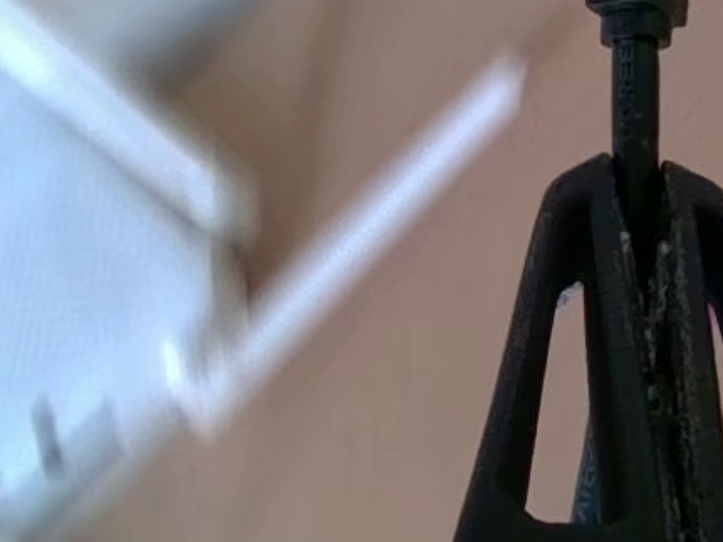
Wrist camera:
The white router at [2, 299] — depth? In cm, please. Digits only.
42.2

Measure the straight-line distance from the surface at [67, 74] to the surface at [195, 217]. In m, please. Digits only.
0.066

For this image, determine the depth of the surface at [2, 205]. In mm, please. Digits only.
434

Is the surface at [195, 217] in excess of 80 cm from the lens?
no

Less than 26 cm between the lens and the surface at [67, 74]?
no

